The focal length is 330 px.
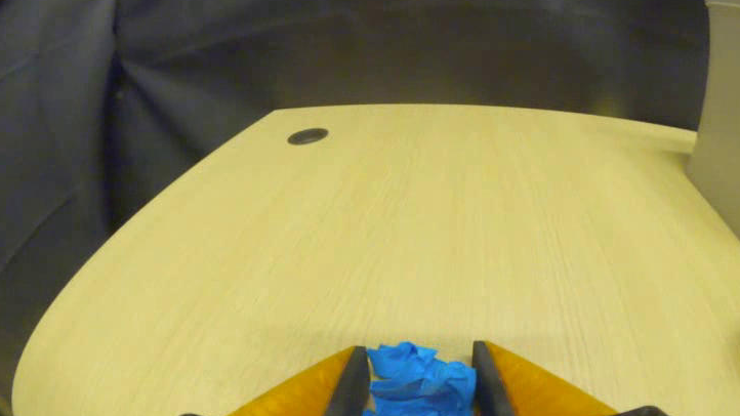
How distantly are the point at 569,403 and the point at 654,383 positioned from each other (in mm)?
106

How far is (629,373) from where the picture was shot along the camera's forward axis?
0.120 m

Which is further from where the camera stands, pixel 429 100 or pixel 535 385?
pixel 429 100

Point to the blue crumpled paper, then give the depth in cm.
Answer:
[417,400], 11.9 cm

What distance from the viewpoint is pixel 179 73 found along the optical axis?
583mm

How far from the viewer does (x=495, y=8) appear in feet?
1.251

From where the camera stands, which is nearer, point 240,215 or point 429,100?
point 240,215

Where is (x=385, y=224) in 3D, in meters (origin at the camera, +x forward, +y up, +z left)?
(0.268, -0.016, -0.013)

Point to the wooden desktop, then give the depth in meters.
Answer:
(376, 226), 0.268 meters

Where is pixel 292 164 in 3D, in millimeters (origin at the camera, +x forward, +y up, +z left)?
(384, 59, 94)

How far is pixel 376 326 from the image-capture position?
0.186m

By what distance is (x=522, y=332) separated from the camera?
16.5cm

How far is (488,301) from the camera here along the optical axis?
0.189m

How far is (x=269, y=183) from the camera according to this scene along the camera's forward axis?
13.90 inches

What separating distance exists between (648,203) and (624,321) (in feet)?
0.573

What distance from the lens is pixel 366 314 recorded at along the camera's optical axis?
7.69 inches

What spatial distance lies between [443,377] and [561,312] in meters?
0.101

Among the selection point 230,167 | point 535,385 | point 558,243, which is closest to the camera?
point 535,385

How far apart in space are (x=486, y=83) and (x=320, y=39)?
28.9 centimetres
